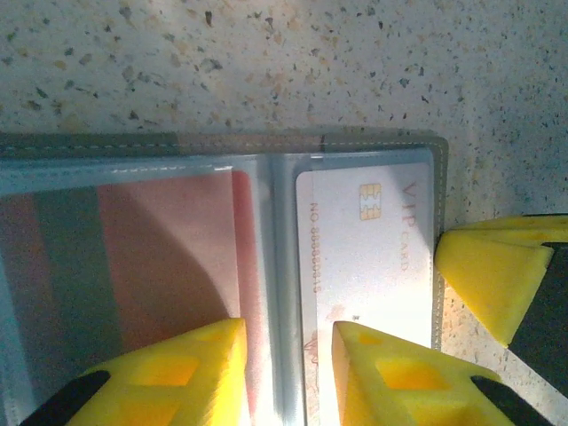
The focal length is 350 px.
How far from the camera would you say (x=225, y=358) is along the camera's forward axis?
0.069 metres

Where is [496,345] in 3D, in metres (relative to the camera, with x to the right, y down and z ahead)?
(0.107, 0.067, 0.172)

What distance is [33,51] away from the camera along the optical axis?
0.074 metres

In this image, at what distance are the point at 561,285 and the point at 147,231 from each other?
117 millimetres

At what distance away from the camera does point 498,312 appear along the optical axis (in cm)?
11.2

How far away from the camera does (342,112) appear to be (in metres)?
0.113

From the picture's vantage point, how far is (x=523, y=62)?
0.155 m

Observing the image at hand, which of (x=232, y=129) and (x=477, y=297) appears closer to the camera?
(x=232, y=129)

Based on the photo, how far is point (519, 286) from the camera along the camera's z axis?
10.6cm

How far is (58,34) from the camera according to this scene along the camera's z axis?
0.076 metres

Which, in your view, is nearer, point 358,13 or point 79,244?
point 79,244

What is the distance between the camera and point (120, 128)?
0.084 meters

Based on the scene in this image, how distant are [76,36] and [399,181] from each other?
0.107 metres

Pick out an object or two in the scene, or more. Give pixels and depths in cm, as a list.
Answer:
- pink card (169, 257): 8.8 cm

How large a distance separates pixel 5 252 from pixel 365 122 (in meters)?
0.106

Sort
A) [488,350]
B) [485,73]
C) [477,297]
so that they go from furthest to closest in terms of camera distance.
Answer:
[488,350] > [485,73] > [477,297]

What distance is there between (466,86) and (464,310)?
97 mm

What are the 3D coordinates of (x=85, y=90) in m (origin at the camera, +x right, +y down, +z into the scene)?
(-0.046, -0.028, 0.079)
